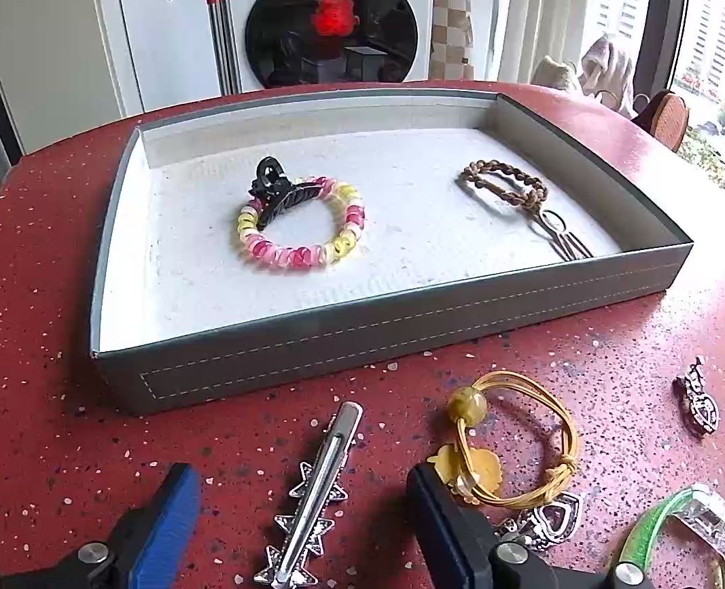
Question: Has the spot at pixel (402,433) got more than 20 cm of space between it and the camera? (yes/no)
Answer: No

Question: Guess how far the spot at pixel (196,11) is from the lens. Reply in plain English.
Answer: The depth of the spot at pixel (196,11) is 88.9 cm.

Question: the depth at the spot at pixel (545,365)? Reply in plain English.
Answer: In this image, the depth of the spot at pixel (545,365) is roughly 16.2 cm.

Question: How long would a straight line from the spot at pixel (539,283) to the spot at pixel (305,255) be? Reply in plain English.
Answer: As the crow flies, the spot at pixel (539,283) to the spot at pixel (305,255) is 9.8 cm.

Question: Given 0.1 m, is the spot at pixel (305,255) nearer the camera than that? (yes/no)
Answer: No

